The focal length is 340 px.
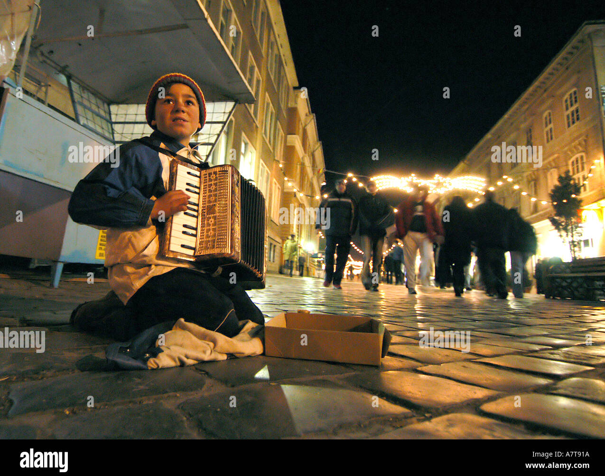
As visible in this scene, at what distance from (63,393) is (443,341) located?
2040 mm

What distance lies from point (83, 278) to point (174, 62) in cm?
439

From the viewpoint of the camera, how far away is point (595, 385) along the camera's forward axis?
4.33ft

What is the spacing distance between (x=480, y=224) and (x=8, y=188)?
8062mm

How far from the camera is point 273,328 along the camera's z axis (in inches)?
66.4

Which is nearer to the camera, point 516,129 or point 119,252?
point 119,252

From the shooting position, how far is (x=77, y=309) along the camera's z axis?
225cm

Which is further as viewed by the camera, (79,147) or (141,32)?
(141,32)

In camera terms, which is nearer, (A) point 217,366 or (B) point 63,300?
(A) point 217,366

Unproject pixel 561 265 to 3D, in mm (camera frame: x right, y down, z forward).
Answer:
(6296, 664, 8144)

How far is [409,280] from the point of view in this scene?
7.78 m

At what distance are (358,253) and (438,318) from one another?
35.2 meters

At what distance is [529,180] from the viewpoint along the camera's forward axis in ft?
86.6

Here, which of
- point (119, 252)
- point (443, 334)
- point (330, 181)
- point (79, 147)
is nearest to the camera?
point (119, 252)

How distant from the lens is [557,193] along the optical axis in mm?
17529

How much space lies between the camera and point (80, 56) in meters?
6.22

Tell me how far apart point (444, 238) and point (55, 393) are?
7.82 metres

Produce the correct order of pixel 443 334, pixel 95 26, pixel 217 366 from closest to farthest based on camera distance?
1. pixel 217 366
2. pixel 443 334
3. pixel 95 26

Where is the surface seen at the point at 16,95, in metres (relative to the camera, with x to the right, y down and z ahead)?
(-3.13, -1.55, 3.71)

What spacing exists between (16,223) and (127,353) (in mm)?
3958

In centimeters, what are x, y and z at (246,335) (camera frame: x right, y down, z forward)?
(-30, 52, 181)

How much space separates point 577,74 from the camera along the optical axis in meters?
20.4

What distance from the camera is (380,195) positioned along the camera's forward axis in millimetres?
8170
